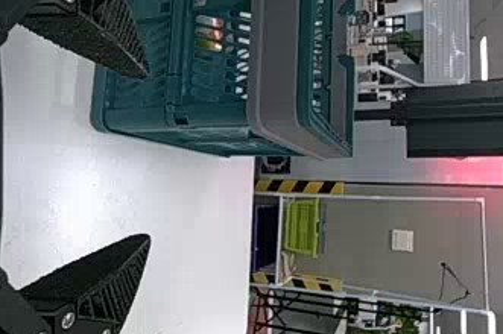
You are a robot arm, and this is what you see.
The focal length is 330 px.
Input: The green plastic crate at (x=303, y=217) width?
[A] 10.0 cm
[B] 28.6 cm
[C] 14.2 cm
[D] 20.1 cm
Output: D
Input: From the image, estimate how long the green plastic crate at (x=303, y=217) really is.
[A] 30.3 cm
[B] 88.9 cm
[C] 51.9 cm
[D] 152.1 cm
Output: A
